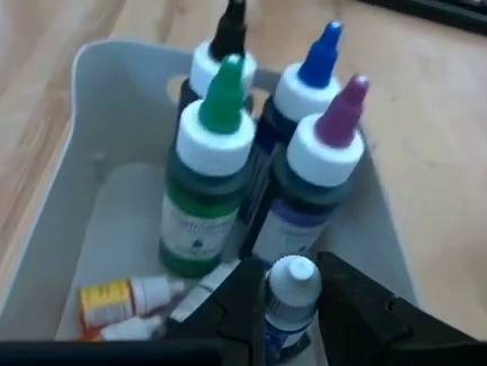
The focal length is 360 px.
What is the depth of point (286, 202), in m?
0.149
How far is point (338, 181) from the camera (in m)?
0.139
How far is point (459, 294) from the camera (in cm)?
23.7
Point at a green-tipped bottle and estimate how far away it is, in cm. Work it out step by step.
Location: (209, 173)
Edge pixels: (168, 161), (249, 170)
Apparent span = √((249 − 168)² + (170 − 161)²) = 81 px
Physical span ≈ 3.1 cm
Distance from the camera = focal length × physical span ÷ apparent span = 360 × 3.1 ÷ 81 = 13.8 cm
